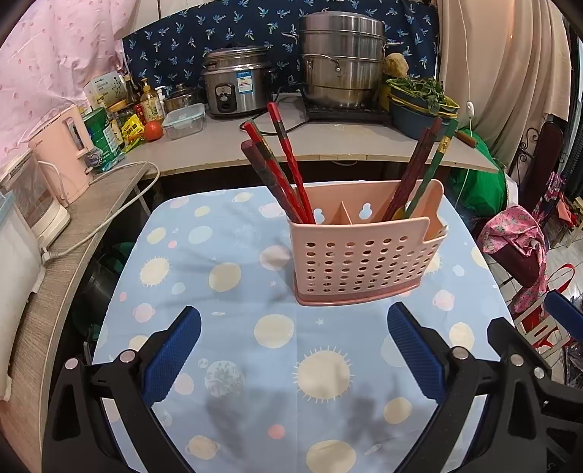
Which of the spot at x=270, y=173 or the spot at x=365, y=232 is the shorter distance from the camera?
The spot at x=270, y=173.
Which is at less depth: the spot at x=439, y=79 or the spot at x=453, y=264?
The spot at x=453, y=264.
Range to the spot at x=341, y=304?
29.9 centimeters.
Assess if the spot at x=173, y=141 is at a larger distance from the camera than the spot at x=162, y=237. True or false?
True.
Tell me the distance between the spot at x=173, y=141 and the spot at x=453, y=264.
82.7 centimeters.
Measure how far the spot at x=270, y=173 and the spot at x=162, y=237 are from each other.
36.6 centimeters.
